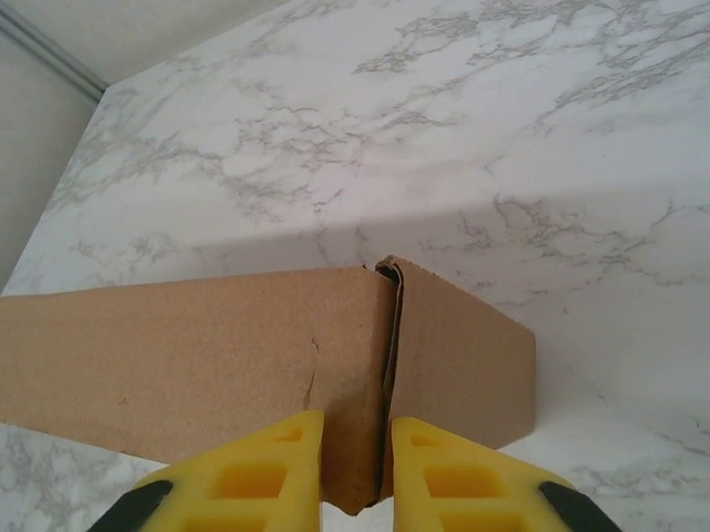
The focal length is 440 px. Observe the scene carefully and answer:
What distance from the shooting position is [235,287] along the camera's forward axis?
0.382 feet

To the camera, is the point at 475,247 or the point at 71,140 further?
the point at 71,140

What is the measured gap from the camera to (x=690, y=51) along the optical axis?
25.5 centimetres

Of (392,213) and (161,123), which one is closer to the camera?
(392,213)

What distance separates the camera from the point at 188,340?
0.399 feet

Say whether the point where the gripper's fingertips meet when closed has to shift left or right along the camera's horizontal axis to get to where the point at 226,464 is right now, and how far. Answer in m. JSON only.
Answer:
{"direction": "left", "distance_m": 0.021}

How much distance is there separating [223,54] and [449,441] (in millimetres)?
623

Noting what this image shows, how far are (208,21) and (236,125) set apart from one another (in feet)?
0.880

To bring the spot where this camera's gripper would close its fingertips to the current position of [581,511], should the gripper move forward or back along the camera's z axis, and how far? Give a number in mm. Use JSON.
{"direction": "back", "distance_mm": 37}

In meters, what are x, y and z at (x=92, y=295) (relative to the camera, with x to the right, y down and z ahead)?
(-0.093, 0.009, 0.154)

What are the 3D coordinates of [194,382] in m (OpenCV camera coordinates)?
(-0.043, 0.030, 0.116)

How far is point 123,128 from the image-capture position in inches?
25.52

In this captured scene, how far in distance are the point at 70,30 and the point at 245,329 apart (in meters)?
0.834

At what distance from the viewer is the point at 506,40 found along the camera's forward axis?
0.332 meters

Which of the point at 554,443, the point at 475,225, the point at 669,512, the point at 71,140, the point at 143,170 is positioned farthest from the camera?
the point at 71,140

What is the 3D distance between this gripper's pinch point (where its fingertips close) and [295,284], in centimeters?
3.8

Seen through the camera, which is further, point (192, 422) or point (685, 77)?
point (685, 77)

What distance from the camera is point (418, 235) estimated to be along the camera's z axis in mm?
299

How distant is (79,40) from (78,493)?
70.4 centimetres

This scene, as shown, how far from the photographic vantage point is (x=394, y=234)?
12.19 inches

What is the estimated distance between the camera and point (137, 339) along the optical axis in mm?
134

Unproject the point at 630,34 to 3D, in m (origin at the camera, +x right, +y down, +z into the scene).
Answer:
(0.179, -0.152, 0.280)

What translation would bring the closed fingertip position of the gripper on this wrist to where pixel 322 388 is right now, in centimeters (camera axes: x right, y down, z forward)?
(-0.8, -1.0, 0.1)

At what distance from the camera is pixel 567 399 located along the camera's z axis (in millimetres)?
213

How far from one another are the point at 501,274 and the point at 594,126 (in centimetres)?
10.9

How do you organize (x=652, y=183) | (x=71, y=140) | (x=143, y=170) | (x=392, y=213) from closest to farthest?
(x=652, y=183)
(x=392, y=213)
(x=143, y=170)
(x=71, y=140)

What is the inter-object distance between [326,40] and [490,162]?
27.0 cm
